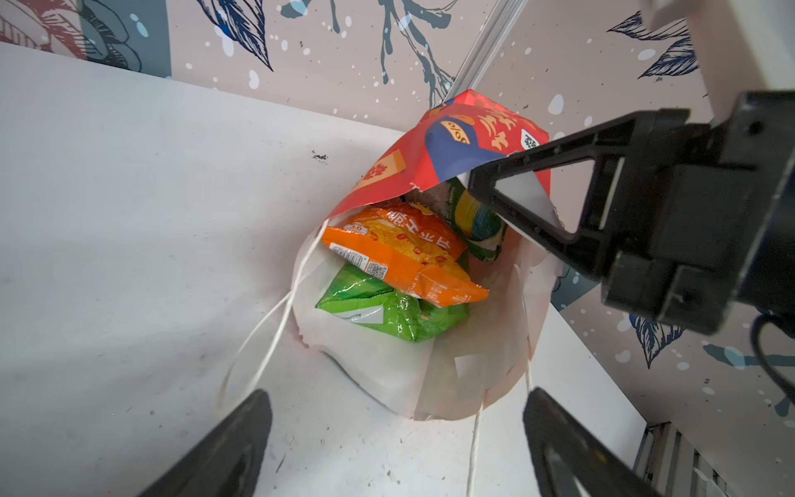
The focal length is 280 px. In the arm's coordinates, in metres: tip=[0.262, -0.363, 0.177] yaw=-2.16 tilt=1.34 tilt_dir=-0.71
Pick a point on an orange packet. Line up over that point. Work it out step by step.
Orange packet: at (396, 240)
Going straight down, the gripper lands at: (279, 495)
Offset right in the image ≈ 0.023 m
Offset up in the image ≈ 0.129 m
Image right, in the arm's axes = (cos(yaw), sin(yaw)) = (cos(-2.16), sin(-2.16)) = (-0.556, -0.831)
Image up, in the arm's axes = (-sin(yaw), cos(yaw)) = (0.831, -0.556)
Move = offset right * image right + offset up * image up = 0.023 * (-0.556, -0.831) + 0.129 * (0.831, -0.556) = (0.094, -0.091) m
Target = tip + move = (0.262, -0.363) + (0.094, -0.091) = (0.356, -0.454) m
Length of the move = sqrt(0.094^2 + (-0.091)^2) = 0.131 m
Lined up before the move (within 0.02 m)? 0.131 >= 0.02, so no
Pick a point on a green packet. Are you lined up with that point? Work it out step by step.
Green packet: at (360, 299)
Going straight down, the gripper lands at: (279, 495)
Offset right in the image ≈ 0.029 m
Offset up in the image ≈ 0.136 m
Image right, in the arm's axes = (cos(yaw), sin(yaw)) = (cos(-2.16), sin(-2.16)) = (-0.556, -0.831)
Image up, in the arm's axes = (-sin(yaw), cos(yaw)) = (0.831, -0.556)
Move = offset right * image right + offset up * image up = 0.029 * (-0.556, -0.831) + 0.136 * (0.831, -0.556) = (0.097, -0.100) m
Target = tip + move = (0.262, -0.363) + (0.097, -0.100) = (0.359, -0.463) m
Length of the move = sqrt(0.097^2 + (-0.100)^2) = 0.139 m
Lined up (within 0.02 m)? 0.139 >= 0.02, so no
